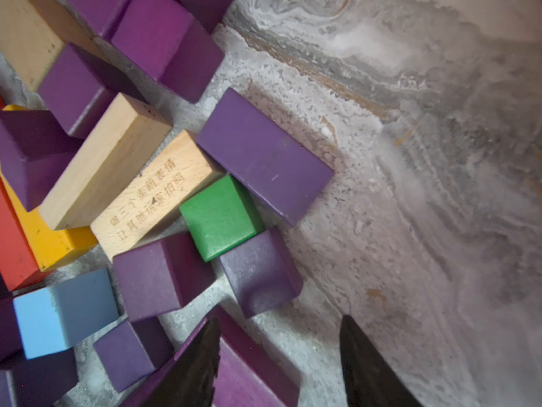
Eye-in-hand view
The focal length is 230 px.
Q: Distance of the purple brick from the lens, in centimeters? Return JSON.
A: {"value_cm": 10.7}
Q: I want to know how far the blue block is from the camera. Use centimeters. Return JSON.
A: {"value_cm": 11.4}
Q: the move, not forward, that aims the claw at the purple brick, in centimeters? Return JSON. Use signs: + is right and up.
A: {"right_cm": -1.3, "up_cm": -2.8}
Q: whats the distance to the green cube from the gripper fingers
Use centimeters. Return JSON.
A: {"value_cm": 5.2}
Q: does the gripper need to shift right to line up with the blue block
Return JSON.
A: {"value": false}
